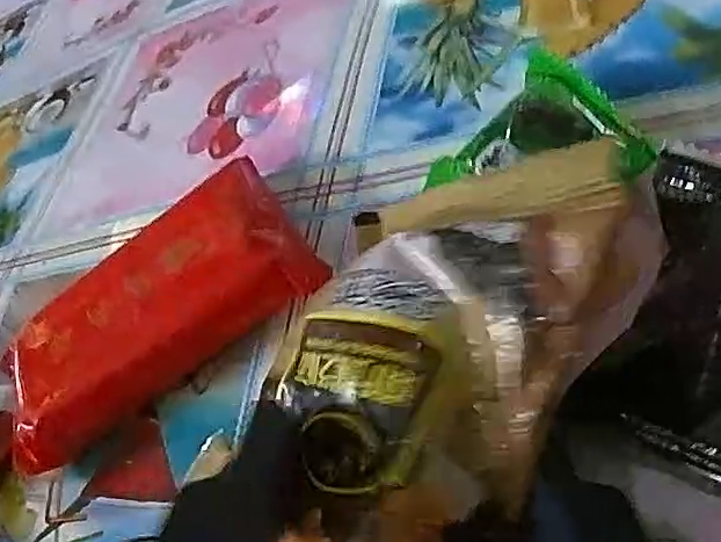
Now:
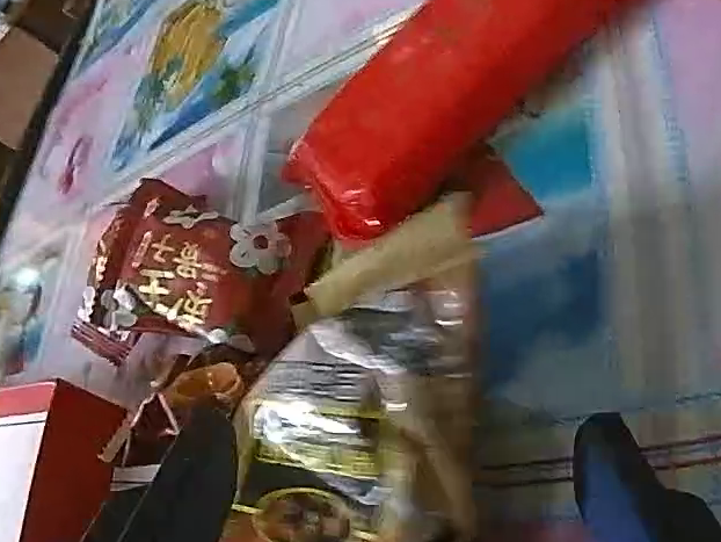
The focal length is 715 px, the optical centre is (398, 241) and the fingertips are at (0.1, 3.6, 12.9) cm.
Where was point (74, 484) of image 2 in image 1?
out of view
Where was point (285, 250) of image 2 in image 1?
out of view
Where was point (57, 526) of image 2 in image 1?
out of view
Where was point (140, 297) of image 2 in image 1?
out of view
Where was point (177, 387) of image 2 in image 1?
out of view
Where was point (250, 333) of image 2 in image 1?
out of view
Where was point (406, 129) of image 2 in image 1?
[79, 376]
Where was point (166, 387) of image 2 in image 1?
out of view
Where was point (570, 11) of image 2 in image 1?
[247, 294]
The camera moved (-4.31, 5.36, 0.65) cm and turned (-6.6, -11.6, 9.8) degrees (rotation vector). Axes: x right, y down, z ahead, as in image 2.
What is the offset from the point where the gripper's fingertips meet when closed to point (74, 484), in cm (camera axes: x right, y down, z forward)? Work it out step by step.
Same point in image 1: out of view, so can't triangulate
Depth by eye ≈ 21.6 cm
Right of the camera ≈ -11.0 cm
Down from the camera ≈ 8.3 cm
From the fingertips = (right, down, depth) − fingertips = (-11.0, 8.3, 21.6) − (0.1, 3.6, 12.9) = (-11.1, 4.7, 8.7) cm
Would closing now pinch that exact spot? no
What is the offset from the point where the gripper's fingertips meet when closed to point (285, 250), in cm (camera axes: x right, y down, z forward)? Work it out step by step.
Same point in image 1: out of view, so can't triangulate
Depth by eye ≈ 20.5 cm
Right of the camera = (x − centre x) × depth / focal length = (285 − 398) × 20.5 / 715 = -3.2 cm
Down from the camera = (y − centre y) × depth / focal length = (250 − 241) × 20.5 / 715 = 0.3 cm
From the fingertips = (right, down, depth) − fingertips = (-3.2, 0.3, 20.5) − (0.1, 3.6, 12.9) = (-3.3, -3.3, 7.6) cm
Would closing now pinch that exact spot? no
